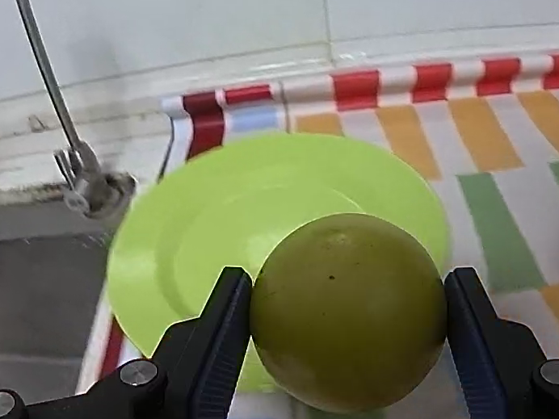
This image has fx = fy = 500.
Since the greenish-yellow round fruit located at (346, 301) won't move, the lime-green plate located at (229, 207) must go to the right in the image to meet it.
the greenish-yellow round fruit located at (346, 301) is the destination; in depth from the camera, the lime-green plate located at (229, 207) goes closer
